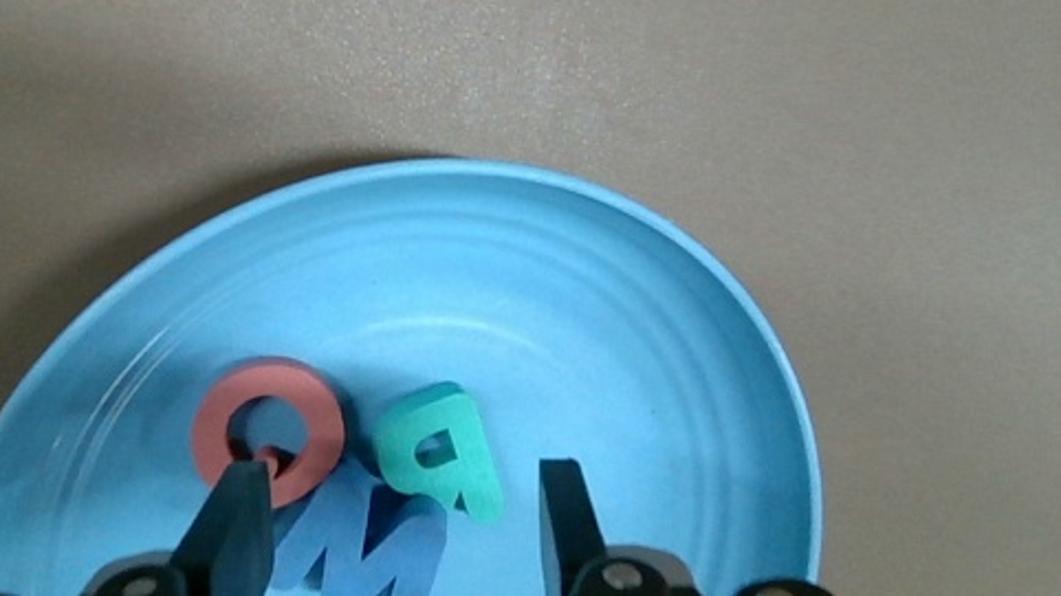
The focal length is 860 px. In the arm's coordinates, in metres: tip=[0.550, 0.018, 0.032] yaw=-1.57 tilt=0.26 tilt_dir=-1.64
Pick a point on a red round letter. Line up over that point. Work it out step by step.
Red round letter: at (274, 427)
Spot straight below the gripper: (380, 444)
Error right in the picture ≈ -0.022 m
Error up in the picture ≈ 0.005 m
Picture right, in the arm's axes = (cos(yaw), sin(yaw)) = (cos(-1.57), sin(-1.57)) = (0.001, -1.000)
Picture up, in the arm's axes = (-sin(yaw), cos(yaw)) = (1.000, 0.001)
Move = error right · picture right + error up · picture up = -0.022 · (0.001, -1.000) + 0.005 · (1.000, 0.001) = (0.005, 0.022) m
Goal = tip + move = (0.550, 0.018) + (0.005, 0.022) = (0.555, 0.040) m
Length of the move = √(0.005² + 0.022²) = 0.023 m
Lined up to begin with (within 0.02 m)? 0.023 ≥ 0.02, so no
